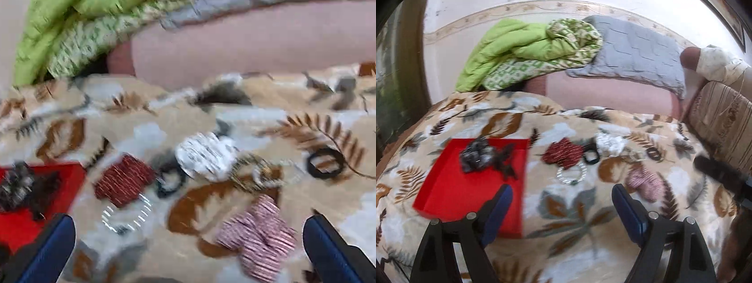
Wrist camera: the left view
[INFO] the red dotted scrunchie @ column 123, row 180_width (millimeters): 73
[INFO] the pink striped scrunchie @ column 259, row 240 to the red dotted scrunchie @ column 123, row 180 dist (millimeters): 200
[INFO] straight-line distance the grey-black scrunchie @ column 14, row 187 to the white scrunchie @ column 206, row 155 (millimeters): 330
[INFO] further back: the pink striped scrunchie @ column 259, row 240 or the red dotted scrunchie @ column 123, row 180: red dotted scrunchie
